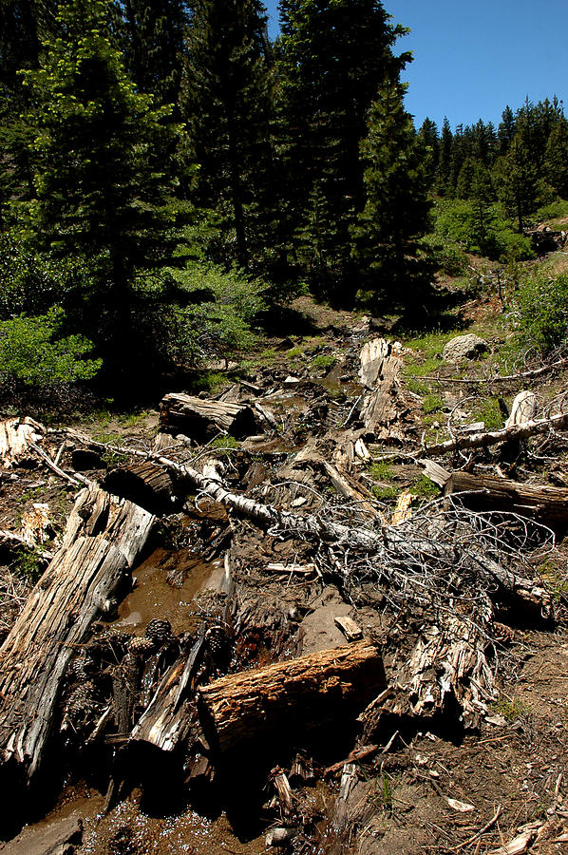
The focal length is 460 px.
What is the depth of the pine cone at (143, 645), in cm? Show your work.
Opposite edges: (128, 646), (156, 646)
True size ≈ 26.4 cm
Size in the image = 156 − 128 = 28 px
Distance from the camera = focal length × true size / size in the image = 460 × 26.4 / 28 = 433.7 cm
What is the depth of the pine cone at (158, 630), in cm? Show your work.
Opposite edges: (144, 632), (172, 632)
True size ≈ 26.6 cm
Size in the image = 172 − 144 = 28 px
Distance from the camera = focal length × true size / size in the image = 460 × 26.6 / 28 = 437.0 cm
